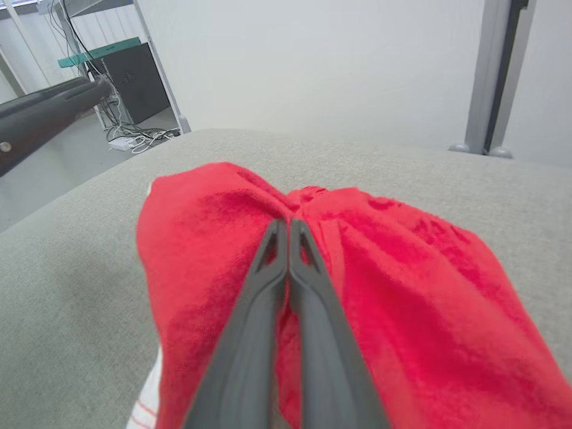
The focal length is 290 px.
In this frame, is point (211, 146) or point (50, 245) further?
point (211, 146)

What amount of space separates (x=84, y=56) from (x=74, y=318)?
6.278 feet

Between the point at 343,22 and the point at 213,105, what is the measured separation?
562 millimetres

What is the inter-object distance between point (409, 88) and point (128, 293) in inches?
23.81

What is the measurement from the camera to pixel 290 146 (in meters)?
0.425

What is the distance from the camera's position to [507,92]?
49.3 centimetres

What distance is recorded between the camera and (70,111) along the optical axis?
0.170 metres

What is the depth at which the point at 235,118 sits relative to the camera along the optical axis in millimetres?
978

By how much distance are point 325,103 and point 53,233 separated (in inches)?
24.25

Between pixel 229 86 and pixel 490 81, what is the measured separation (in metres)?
0.695

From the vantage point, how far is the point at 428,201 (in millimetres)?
253

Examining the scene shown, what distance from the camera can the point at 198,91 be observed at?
1.016m

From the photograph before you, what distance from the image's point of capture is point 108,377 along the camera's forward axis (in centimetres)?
18.6

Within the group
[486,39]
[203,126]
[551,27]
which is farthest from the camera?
[203,126]

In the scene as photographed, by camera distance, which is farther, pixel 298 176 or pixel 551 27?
pixel 551 27

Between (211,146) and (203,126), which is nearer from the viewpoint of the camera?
(211,146)

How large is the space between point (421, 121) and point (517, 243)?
0.481 meters

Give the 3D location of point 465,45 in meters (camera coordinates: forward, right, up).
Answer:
(0.490, 0.309, 0.292)

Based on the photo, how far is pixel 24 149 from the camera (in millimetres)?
156

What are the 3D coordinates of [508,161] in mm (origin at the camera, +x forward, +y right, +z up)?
(303, 235, 56)

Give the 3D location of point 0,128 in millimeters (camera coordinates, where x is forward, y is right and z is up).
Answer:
(146, -147, 44)

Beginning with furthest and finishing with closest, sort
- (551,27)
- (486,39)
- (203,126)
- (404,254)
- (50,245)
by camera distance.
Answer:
(203,126) > (486,39) > (551,27) > (50,245) > (404,254)

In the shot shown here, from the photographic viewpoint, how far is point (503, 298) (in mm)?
139
